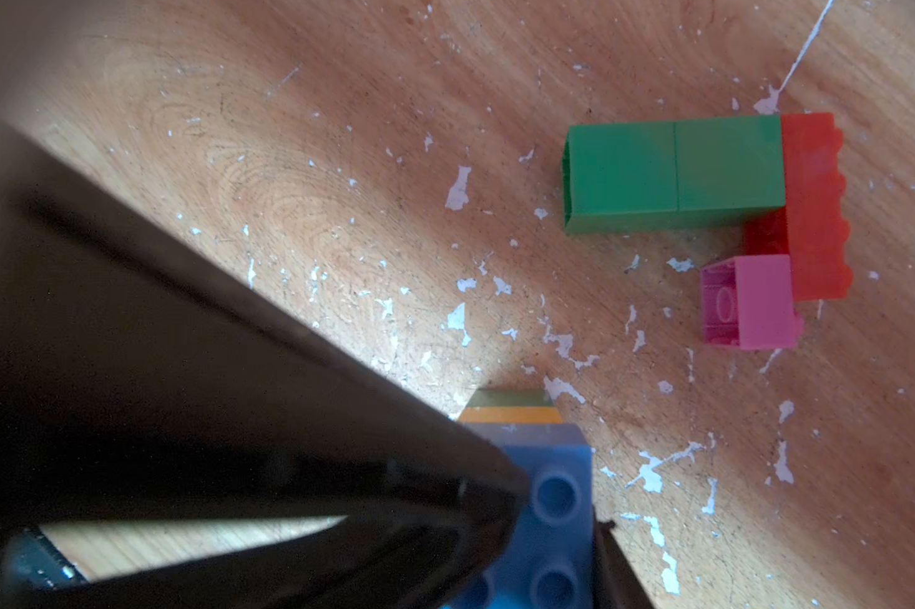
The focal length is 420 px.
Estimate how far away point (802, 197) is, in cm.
15.0
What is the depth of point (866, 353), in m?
0.176
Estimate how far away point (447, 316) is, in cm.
18.3
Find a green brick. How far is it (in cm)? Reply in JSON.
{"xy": [620, 159], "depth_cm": 15.2}
